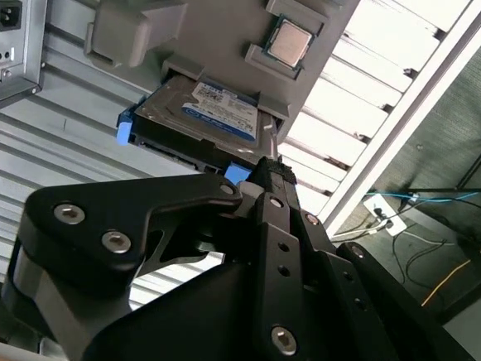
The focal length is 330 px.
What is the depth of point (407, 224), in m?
1.43
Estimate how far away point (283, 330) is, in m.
0.07
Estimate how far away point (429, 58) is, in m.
0.32
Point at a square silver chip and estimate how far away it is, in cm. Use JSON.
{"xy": [290, 40], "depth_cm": 30.2}
